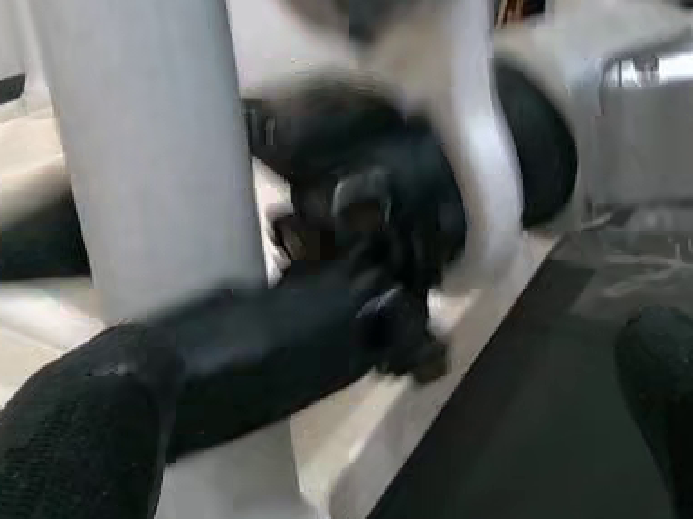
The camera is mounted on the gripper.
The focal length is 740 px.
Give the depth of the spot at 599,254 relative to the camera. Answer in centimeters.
Approx. 47.3 cm
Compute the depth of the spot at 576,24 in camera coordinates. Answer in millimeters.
Approx. 197 mm
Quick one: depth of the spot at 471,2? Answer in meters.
Approx. 0.141 m
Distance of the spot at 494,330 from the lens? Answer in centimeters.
Approx. 38.9 cm
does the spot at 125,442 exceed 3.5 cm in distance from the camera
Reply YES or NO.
YES
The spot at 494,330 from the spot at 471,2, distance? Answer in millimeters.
Approx. 269 mm
